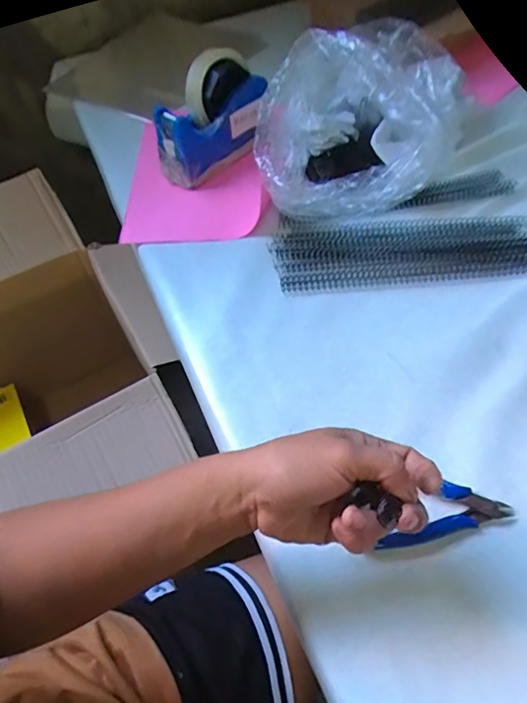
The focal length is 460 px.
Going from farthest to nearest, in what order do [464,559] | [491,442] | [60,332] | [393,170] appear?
[60,332] > [393,170] > [491,442] > [464,559]

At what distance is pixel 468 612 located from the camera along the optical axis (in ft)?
1.053

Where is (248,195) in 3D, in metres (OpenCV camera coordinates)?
(-0.021, -0.224, 0.666)

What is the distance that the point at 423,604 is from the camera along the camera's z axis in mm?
323

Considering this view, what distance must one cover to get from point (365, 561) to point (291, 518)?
0.101 m

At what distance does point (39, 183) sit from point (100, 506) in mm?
588

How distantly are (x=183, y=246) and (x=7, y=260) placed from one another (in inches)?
22.47

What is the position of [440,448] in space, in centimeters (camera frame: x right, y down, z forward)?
(14.9, 8.1, 39.0)

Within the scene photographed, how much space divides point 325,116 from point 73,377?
0.659m

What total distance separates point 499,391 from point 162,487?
11.81 inches

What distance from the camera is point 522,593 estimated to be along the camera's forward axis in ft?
1.069

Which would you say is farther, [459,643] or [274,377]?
[274,377]

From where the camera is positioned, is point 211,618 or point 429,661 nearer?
point 429,661

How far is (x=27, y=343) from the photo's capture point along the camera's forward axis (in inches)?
30.85

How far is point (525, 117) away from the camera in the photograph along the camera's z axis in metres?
0.635

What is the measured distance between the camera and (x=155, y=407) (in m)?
0.574

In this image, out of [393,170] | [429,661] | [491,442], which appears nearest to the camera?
[429,661]

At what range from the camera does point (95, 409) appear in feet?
1.812

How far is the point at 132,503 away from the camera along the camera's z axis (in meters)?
0.287

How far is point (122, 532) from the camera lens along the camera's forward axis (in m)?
0.282

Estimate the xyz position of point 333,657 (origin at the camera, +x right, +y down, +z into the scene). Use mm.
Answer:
(47, 205, 309)

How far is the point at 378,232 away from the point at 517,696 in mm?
420

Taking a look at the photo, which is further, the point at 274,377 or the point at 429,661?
the point at 274,377
